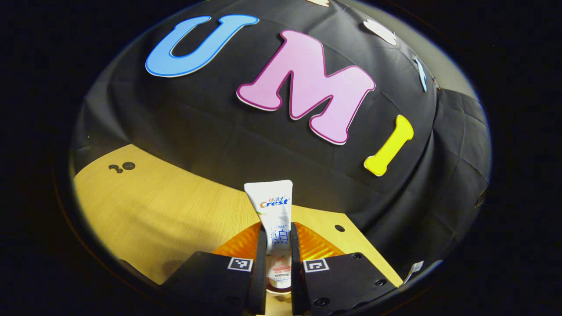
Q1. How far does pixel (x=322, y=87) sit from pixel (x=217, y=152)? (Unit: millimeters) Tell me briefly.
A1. About 378 millimetres apart.

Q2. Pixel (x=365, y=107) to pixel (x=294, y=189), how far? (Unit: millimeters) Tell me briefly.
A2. 409 millimetres or so.

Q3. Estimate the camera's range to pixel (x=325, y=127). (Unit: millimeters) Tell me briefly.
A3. About 389 millimetres from the camera.

